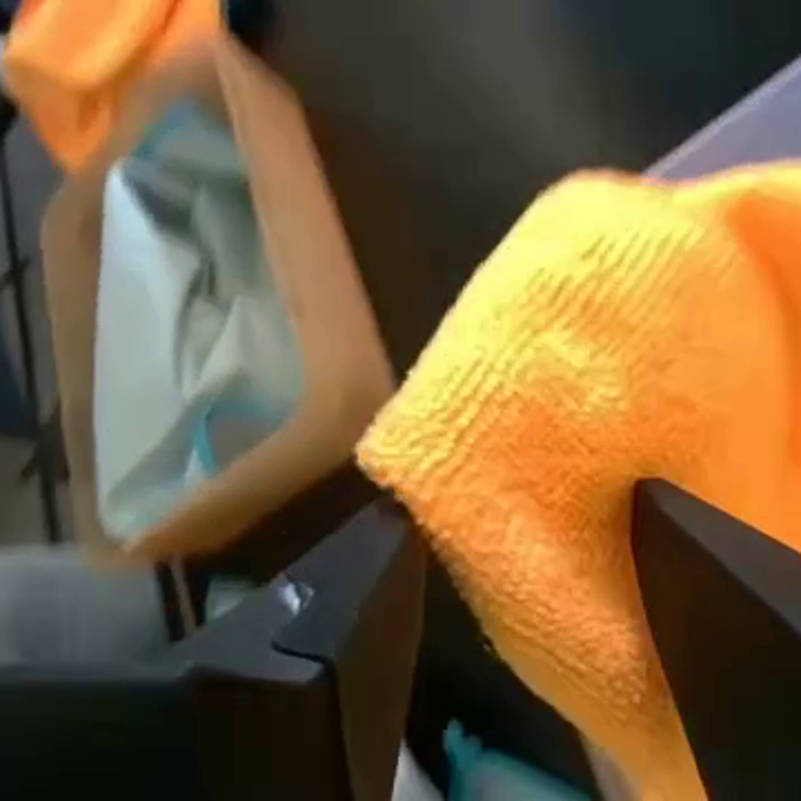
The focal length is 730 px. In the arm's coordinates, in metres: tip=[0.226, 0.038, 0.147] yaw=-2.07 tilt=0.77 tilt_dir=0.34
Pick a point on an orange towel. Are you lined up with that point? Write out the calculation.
Orange towel: pixel (684, 352)
Where the gripper would land if lowered vertically: (549, 522)
Error right in the image ≈ 0.018 m
Error up in the image ≈ 0.026 m
Image right, in the arm's axes = (cos(yaw), sin(yaw)) = (cos(-2.07), sin(-2.07)) = (-0.479, -0.878)
Image up, in the arm's axes = (-sin(yaw), cos(yaw)) = (0.878, -0.479)
Move = error right × image right + error up × image up = 0.018 × (-0.479, -0.878) + 0.026 × (0.878, -0.479) = (0.014, -0.028) m
Goal = tip + move = (0.226, 0.038) + (0.014, -0.028) = (0.240, 0.010) m
Length of the move = √(0.014² + (-0.028)²) = 0.031 m
Lined up (within 0.02 m)? 0.031 ≥ 0.02, so no
